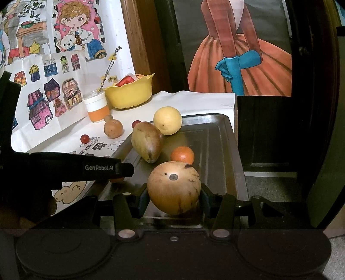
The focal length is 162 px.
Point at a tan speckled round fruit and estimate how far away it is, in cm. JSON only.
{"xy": [174, 187], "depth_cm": 11.4}
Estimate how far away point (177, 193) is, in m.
0.113
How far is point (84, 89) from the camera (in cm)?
49.5
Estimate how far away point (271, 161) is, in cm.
95.0
